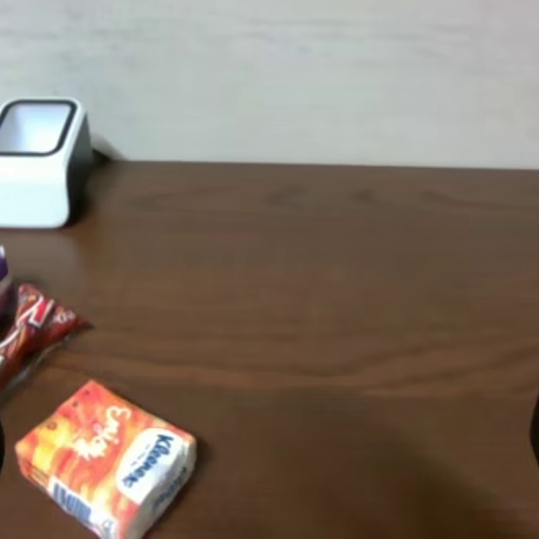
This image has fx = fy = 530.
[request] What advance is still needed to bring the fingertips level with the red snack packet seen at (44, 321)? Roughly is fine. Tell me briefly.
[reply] 21 cm in the pointing direction.
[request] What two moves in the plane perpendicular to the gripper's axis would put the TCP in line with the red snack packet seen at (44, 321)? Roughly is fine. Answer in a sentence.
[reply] It's 13 cm to the left and 11 cm down in the gripper's frame.
